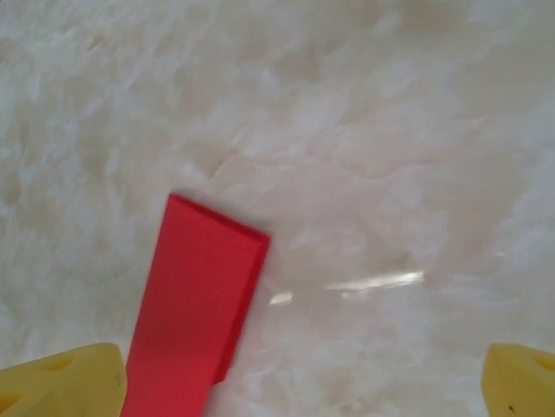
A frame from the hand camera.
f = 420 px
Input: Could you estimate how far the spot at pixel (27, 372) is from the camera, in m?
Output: 0.079m or so.
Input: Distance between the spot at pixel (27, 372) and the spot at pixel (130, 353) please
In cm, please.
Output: That's roughly 26.0cm.
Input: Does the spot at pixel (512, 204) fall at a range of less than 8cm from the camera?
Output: no
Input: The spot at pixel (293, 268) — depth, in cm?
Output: Somewhere near 25.7cm.
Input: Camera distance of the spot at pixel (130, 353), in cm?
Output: Looks like 31.9cm.
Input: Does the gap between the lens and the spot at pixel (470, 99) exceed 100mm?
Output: yes
